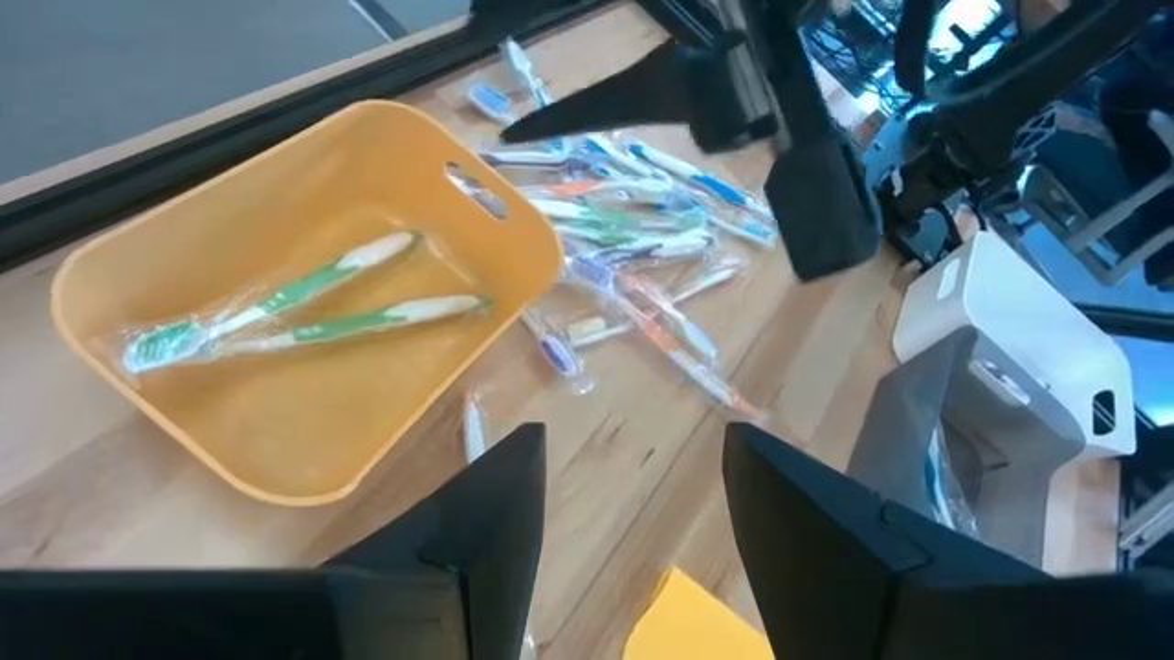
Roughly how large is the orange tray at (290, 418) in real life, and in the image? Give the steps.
Actual size: about 21.1 cm
Edge pixels: (161, 424), (444, 131)
Size in pixels = sqrt((444 - 161)^2 + (424 - 131)^2) = 407 px
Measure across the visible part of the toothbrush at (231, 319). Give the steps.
Actual size: about 16.9 cm
Edge pixels: (123, 363), (408, 248)
Size in pixels = sqrt((408 - 123)^2 + (363 - 248)^2) = 307 px
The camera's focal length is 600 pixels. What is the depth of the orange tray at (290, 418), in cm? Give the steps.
Depth = focal length * actual size / size in pixels = 600 * 21.1 / 407 = 31.1 cm
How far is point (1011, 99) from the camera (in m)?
0.474
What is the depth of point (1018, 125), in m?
0.485
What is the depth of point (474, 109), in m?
0.462
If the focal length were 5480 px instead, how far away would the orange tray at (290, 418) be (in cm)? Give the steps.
Depth = focal length * actual size / size in pixels = 5480 * 21.1 / 407 = 284.1 cm
